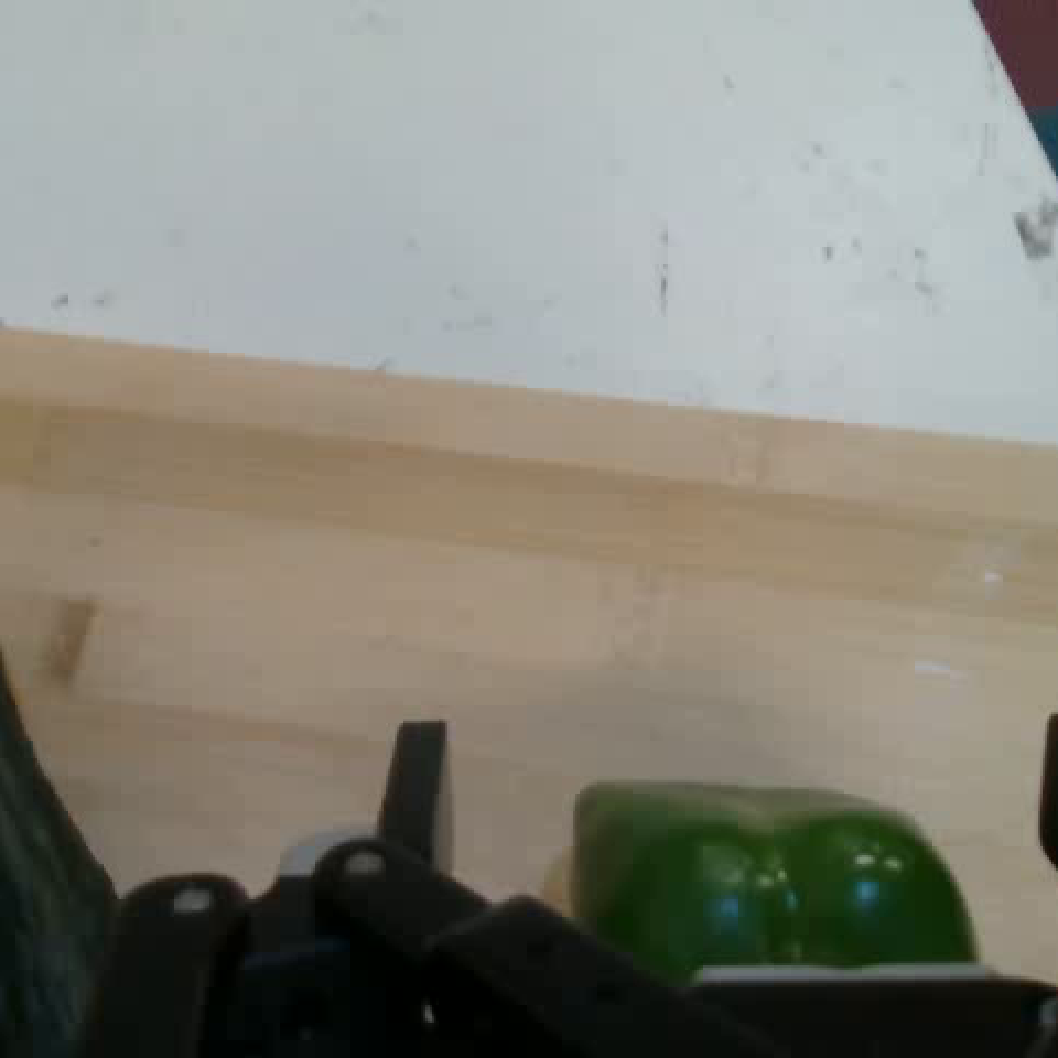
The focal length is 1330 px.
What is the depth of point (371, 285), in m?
0.35
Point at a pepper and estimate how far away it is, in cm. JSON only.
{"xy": [768, 880], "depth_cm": 17.8}
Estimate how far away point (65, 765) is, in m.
0.28
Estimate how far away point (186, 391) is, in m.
0.33
